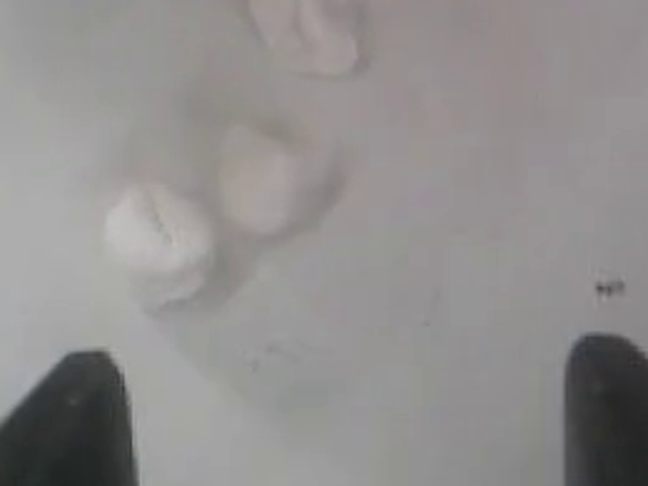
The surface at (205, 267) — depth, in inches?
9.7
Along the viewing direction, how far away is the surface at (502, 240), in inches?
10.6
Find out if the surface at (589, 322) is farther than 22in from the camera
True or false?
False.
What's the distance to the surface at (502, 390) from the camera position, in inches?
10.6
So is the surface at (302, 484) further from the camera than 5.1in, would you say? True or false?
True.
